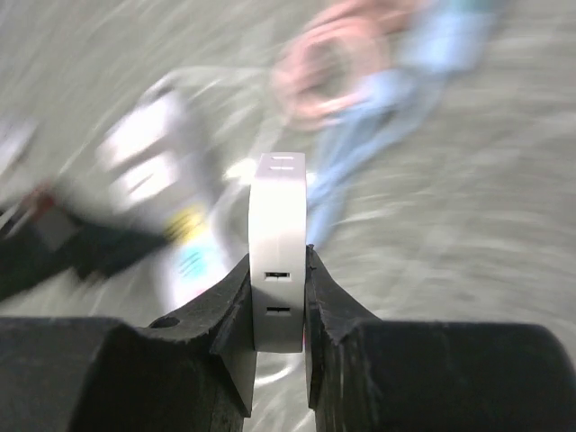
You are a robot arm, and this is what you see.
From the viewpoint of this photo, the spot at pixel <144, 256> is 35 cm away.
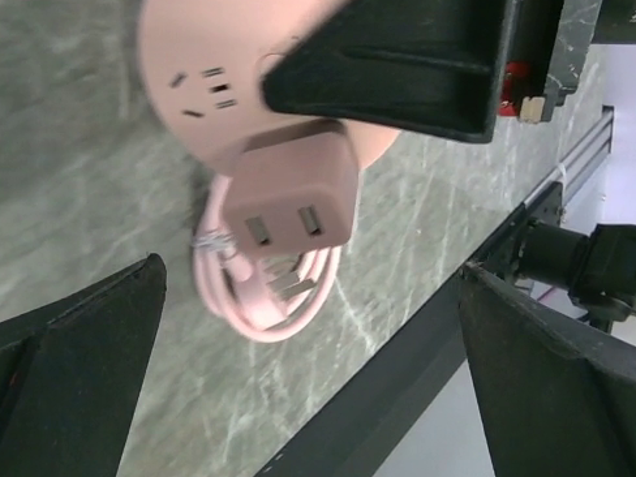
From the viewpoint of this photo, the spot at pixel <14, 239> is 20 cm away.
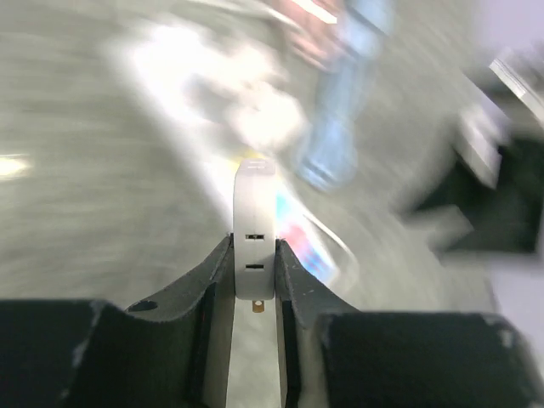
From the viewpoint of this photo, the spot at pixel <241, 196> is 12 cm away.
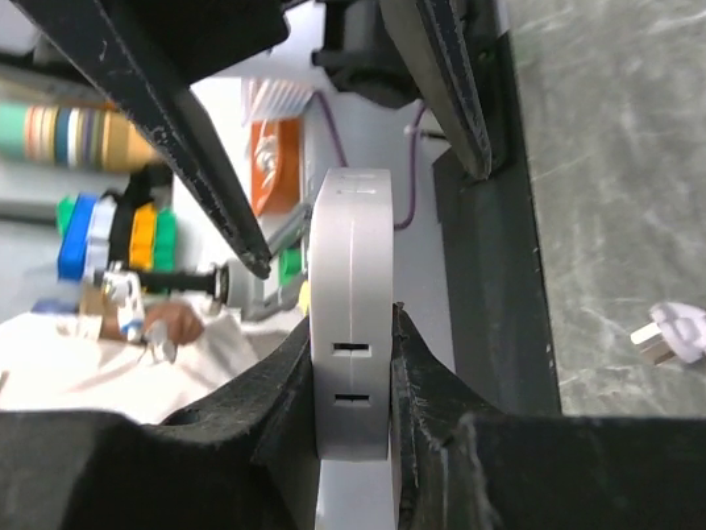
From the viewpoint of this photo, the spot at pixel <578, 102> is 35 cm away.
